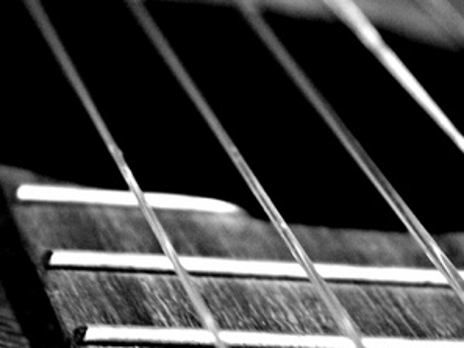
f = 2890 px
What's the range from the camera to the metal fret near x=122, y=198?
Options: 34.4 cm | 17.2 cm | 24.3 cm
24.3 cm
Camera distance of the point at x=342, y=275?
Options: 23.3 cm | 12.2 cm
23.3 cm
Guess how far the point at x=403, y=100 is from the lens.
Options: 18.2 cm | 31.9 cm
31.9 cm
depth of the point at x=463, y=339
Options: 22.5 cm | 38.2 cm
22.5 cm
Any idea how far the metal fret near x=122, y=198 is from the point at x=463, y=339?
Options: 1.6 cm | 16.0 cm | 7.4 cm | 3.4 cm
3.4 cm
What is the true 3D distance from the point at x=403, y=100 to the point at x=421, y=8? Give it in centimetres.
1.2 cm.
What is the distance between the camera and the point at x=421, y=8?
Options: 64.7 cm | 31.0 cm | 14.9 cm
31.0 cm
